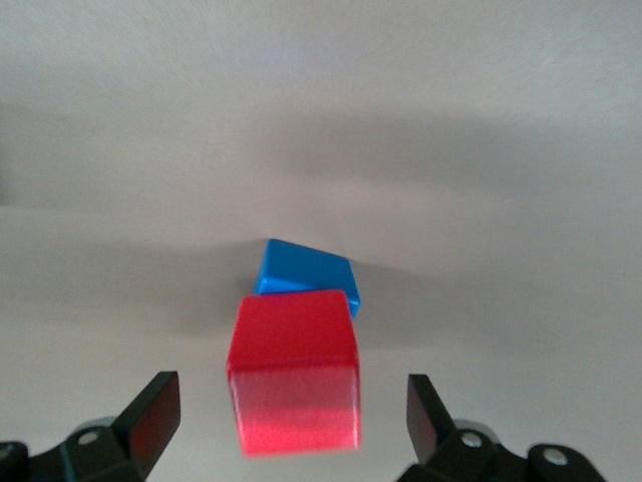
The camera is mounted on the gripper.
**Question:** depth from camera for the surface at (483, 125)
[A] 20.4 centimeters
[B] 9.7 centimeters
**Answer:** A

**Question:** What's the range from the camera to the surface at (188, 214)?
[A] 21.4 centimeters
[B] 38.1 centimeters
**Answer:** A

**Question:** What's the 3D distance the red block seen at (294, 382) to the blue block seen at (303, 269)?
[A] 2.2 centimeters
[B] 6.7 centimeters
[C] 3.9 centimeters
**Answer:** B

